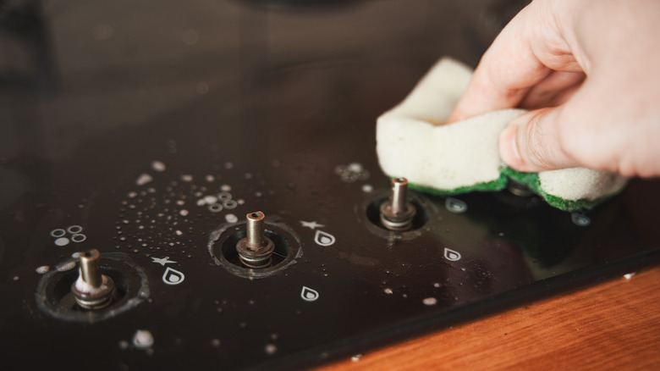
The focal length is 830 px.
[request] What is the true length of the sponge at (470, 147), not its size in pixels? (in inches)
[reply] I'd put the sponge at (470, 147) at 3.7 inches.
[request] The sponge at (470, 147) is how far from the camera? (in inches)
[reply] The depth is 12.8 inches.
